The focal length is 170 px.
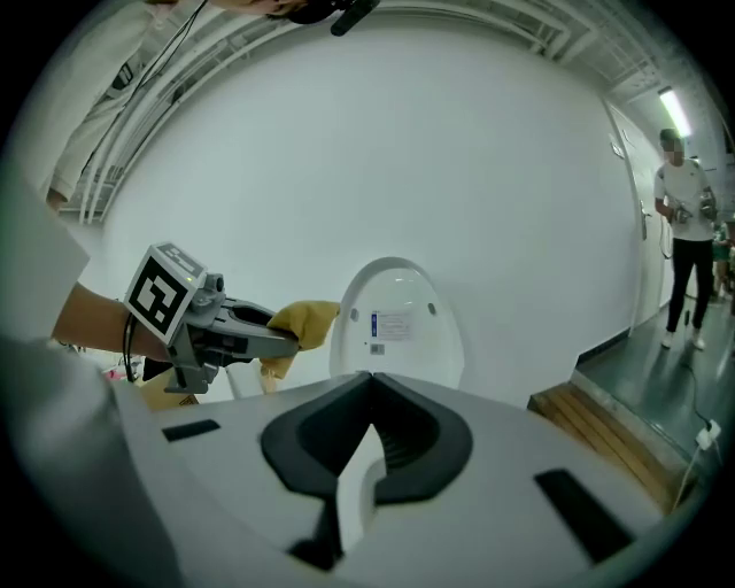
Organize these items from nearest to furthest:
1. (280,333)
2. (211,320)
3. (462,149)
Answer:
(211,320) → (280,333) → (462,149)

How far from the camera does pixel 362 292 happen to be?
1.926 feet

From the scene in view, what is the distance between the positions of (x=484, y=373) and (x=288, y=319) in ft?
2.56

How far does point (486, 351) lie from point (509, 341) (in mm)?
114

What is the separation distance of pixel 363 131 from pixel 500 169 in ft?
1.91

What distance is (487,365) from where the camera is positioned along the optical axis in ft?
2.01

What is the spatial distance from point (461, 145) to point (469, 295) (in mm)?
612

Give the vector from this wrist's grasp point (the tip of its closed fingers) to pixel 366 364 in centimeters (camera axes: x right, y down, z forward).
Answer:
(-0.8, 20.3, 46.9)

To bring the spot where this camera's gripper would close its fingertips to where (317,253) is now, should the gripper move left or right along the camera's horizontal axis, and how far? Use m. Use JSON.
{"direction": "left", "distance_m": 0.195}

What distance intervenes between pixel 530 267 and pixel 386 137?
2.576 ft

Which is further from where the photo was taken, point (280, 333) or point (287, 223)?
point (287, 223)

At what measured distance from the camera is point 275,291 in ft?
2.17

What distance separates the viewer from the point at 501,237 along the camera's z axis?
0.56 m

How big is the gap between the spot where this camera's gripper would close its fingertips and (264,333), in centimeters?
12.5

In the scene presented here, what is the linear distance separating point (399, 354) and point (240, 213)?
90.5 cm

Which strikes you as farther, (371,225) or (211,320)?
(371,225)

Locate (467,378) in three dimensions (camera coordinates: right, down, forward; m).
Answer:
(0.404, 0.366, 0.625)

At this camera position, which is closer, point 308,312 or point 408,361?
point 308,312

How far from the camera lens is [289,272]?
0.65 meters

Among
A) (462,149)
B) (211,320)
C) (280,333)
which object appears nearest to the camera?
(211,320)

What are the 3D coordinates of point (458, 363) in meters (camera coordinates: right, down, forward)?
(0.269, 0.223, 0.478)

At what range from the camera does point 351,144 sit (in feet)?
1.88

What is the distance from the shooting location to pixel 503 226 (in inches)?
21.89

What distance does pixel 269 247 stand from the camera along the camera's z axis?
25.42 inches

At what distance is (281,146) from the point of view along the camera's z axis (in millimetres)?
595

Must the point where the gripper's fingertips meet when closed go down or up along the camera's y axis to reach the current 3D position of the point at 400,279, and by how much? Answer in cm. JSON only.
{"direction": "up", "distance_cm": 9.1}

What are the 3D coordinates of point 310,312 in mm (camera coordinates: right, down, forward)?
(-68, 24, 186)
